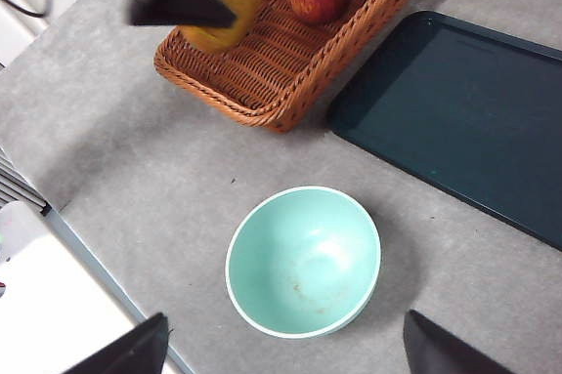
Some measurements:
1. Would turning the camera right reduce the error in centring the dark tray at (478, 109)?
yes
2. If each half of the frame held a separate inventory, which half's inventory, right or left, would contain the dark tray at (478, 109)?
right
